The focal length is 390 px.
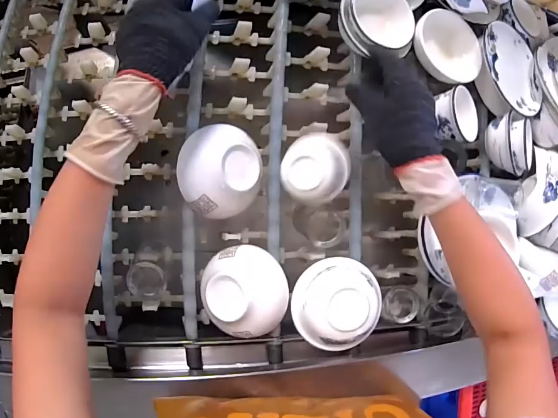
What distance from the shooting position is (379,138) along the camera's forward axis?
38.3cm

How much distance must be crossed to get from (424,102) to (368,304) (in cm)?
23.5

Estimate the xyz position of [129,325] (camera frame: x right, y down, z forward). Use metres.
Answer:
(-0.424, 0.307, 0.979)

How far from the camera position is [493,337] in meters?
0.329

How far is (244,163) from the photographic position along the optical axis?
0.429m

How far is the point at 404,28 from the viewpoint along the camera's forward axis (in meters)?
0.453

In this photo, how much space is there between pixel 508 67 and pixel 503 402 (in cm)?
47.2

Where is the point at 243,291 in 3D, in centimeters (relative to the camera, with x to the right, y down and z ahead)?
(-4.0, 8.9, 41.1)

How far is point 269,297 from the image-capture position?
418 millimetres

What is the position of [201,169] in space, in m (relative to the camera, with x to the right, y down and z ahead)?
(-0.085, -0.043, 0.416)

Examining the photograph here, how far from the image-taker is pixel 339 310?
41.9cm

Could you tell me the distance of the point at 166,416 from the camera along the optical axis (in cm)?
28.7

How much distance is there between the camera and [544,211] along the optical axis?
17.01 inches

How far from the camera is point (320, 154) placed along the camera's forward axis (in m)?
0.403
